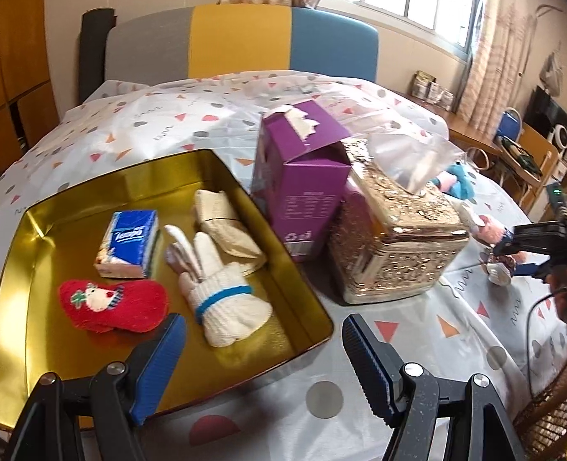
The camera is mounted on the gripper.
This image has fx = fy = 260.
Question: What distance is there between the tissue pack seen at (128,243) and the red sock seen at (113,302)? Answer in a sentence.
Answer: The distance separating the tissue pack seen at (128,243) and the red sock seen at (113,302) is roughly 0.066 m.

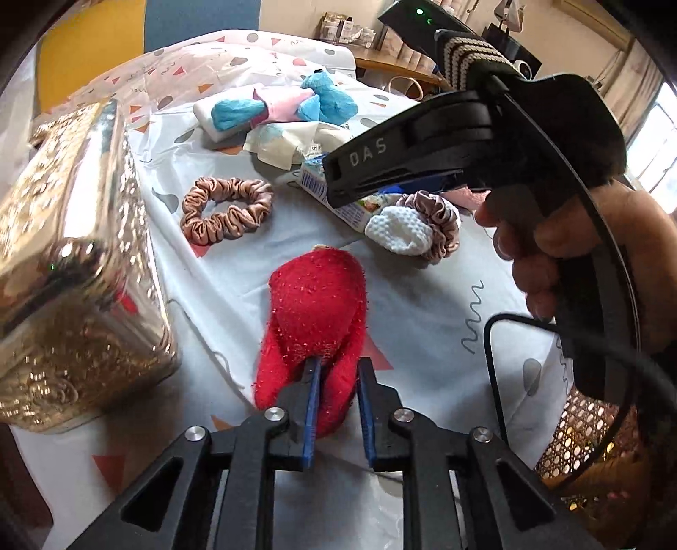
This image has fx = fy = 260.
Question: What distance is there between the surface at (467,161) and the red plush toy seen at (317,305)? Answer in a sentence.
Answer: The distance separating the surface at (467,161) and the red plush toy seen at (317,305) is roughly 0.090 m.

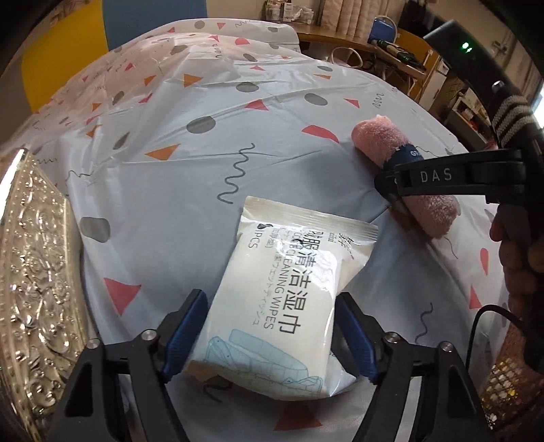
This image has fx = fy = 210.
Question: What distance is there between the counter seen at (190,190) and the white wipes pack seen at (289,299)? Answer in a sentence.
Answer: The distance separating the counter seen at (190,190) and the white wipes pack seen at (289,299) is roughly 0.113 m.

